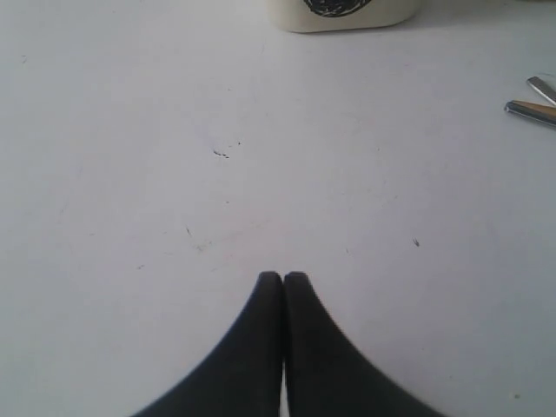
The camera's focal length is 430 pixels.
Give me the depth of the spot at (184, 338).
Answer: About 9 in.
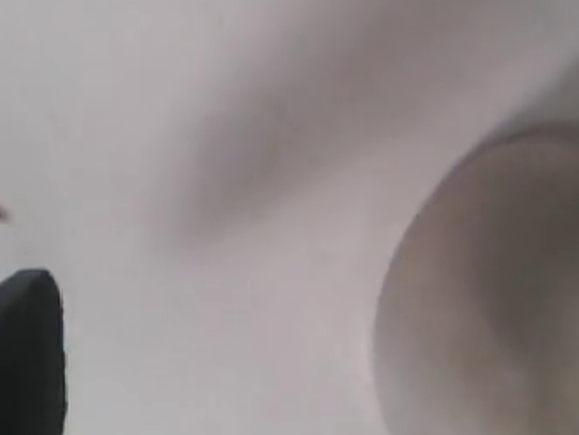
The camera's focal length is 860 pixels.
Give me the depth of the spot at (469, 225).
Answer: About 6 in.
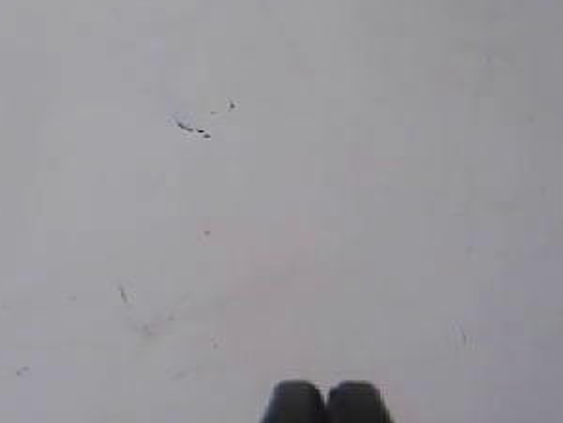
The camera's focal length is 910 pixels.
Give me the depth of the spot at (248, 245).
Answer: About 11 in.
